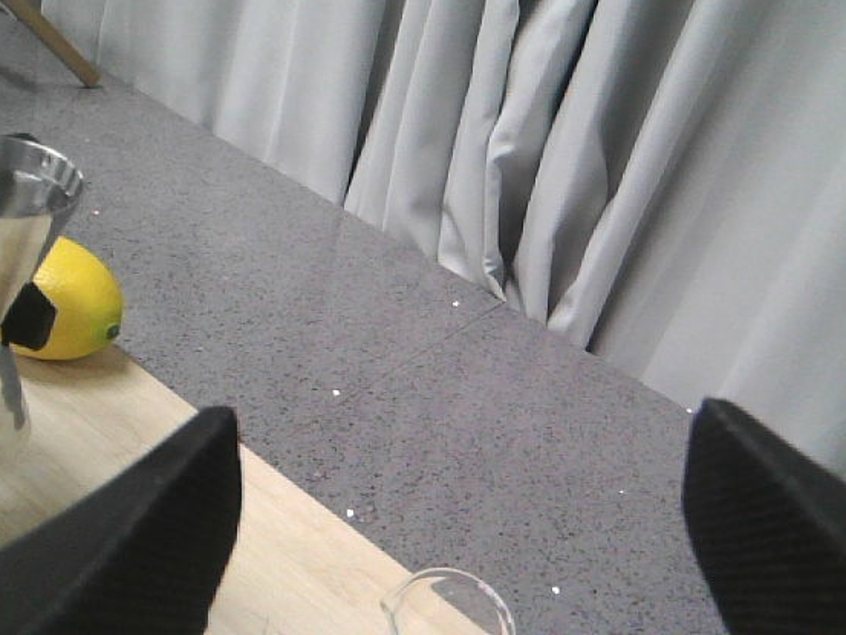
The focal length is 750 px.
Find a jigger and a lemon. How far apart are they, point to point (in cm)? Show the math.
Jigger: at (29, 182), depth ≈ 24.7 cm
Lemon: at (77, 282), depth ≈ 39.6 cm
Gap in the image plane ≈ 7.4 cm
Depth gap = 39.6 - 24.7 = 14.9 cm
Straight-line distance = sqrt(gap in the image plane^2 + depth gap^2) = sqrt(7.4^2 + 14.9^2) = 16.6 cm
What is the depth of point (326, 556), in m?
0.363
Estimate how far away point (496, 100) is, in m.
0.637
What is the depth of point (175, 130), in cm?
80.9
